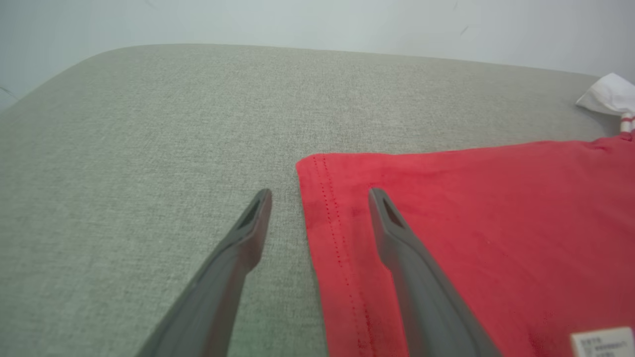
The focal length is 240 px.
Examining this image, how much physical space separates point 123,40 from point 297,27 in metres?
0.355

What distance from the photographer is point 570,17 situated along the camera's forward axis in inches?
16.15

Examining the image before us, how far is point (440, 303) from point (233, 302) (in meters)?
0.058

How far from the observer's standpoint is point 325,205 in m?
0.134

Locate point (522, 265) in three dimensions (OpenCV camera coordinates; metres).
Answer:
(0.104, 0.039, 0.119)

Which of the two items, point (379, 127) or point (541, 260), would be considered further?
point (379, 127)

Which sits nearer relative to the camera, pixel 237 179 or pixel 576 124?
pixel 237 179

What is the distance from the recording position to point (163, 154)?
0.513 ft

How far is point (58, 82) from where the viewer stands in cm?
22.5

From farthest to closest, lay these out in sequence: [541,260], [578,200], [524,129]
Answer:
[524,129] > [578,200] > [541,260]

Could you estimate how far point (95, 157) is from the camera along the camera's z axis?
0.506 feet

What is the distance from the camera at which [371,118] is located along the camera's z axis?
0.192 m

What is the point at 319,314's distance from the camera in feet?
0.347

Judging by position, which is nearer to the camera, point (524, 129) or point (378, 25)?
point (524, 129)

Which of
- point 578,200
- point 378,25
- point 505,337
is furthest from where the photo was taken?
point 378,25

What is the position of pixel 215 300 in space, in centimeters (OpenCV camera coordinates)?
(-2.7, 3.0, 6.3)

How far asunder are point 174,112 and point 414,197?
188 millimetres

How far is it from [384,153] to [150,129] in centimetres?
16.9

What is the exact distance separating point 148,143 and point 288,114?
0.102 m

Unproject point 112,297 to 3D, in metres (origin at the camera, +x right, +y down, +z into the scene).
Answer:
(-0.093, 0.049, 0.104)

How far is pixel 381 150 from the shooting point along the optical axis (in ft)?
0.545

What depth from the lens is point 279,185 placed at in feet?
0.474

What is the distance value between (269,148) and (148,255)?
92mm
